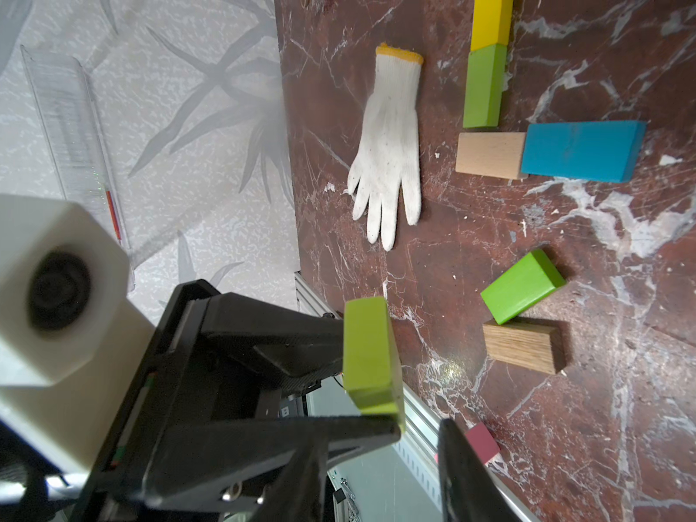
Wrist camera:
How does the arm need to move the fingertips, in the gripper frame, to reach the white glove?
0.6 cm right, 4.6 cm up and 29.2 cm forward from the fingertips.
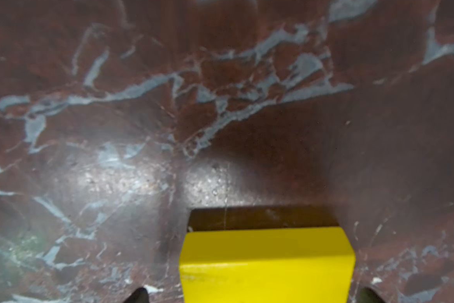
How does the arm need to move the fingertips, in the gripper frame, to reach the yellow block located at (266,274)?
0.4 cm right, 1.0 cm up and 0.1 cm forward from the fingertips.
